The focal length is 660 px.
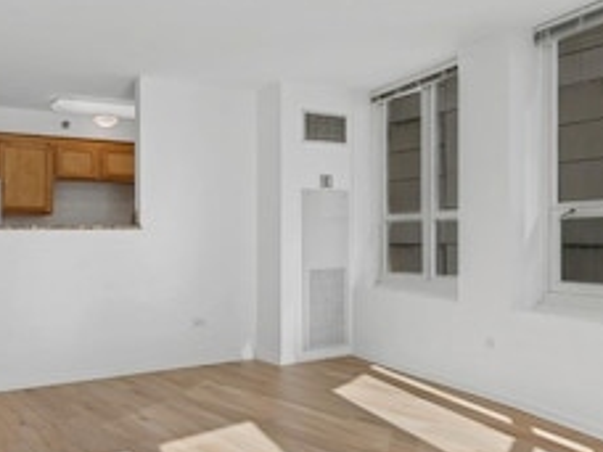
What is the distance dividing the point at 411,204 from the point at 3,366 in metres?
3.61

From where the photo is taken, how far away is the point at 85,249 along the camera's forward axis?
590 centimetres

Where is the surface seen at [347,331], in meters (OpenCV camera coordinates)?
(0.50, 1.03, 6.36)

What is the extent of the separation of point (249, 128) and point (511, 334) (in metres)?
3.36

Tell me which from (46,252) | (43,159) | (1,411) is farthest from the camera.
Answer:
(43,159)

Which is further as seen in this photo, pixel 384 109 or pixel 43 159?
pixel 43 159

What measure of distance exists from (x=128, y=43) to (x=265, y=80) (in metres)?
1.41

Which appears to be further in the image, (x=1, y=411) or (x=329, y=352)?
(x=329, y=352)

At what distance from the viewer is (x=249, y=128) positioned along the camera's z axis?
21.3 feet

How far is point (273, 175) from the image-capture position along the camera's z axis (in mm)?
6149

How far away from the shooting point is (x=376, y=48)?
4973 mm

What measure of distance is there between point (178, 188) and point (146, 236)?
51 centimetres

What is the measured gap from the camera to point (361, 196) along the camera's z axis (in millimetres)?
6389

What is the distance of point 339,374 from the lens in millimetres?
5509

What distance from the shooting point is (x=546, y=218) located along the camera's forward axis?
432cm

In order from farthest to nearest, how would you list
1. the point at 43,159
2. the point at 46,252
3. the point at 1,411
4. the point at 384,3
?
the point at 43,159
the point at 46,252
the point at 1,411
the point at 384,3

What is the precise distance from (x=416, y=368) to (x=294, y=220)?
1753 millimetres

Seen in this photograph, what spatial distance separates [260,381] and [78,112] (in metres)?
4.03

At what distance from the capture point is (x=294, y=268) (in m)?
6.11

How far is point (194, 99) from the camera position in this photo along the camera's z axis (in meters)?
6.27

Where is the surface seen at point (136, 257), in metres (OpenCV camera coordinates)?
(-1.39, 0.29, 6.05)

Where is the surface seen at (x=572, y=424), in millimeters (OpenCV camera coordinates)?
(1627, 1181, 3695)

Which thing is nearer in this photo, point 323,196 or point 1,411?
point 1,411
